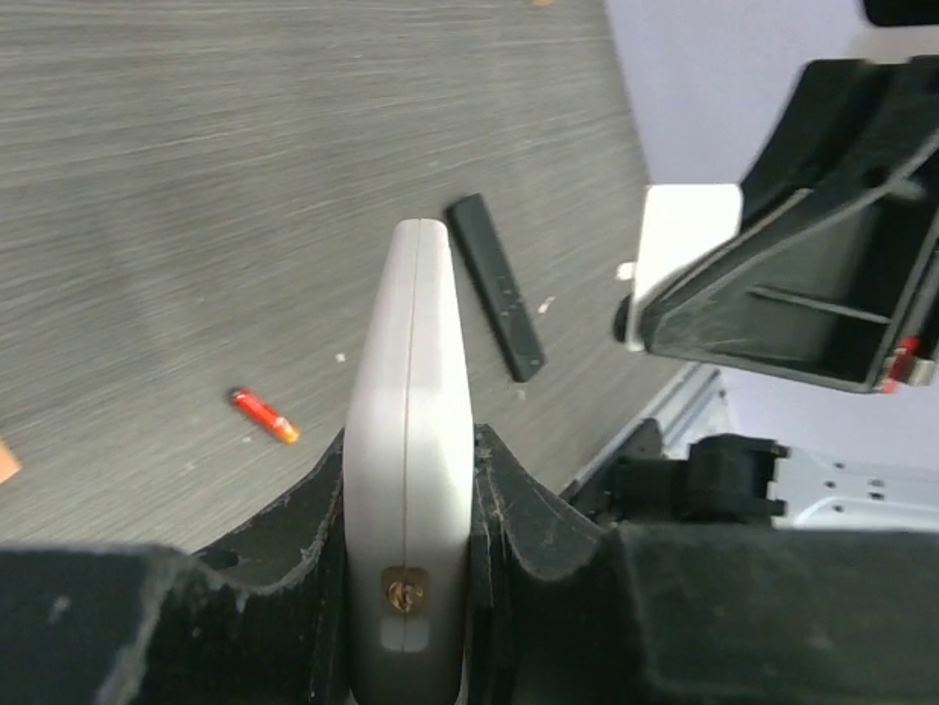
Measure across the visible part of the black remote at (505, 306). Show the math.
True span ≈ 15.2 cm
Endpoints: (461, 199), (533, 375)
Apparent span = sqrt((533 - 461)^2 + (375 - 199)^2) = 190 px
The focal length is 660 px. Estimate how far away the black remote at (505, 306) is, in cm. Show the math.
Distance from the camera = focal length * true span / apparent span = 660 * 15.2 / 190 = 52.8 cm
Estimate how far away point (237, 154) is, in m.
0.369
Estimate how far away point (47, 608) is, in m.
0.032
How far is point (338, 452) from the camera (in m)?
0.118
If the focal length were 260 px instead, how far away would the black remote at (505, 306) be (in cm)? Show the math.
Distance from the camera = focal length * true span / apparent span = 260 * 15.2 / 190 = 20.8 cm
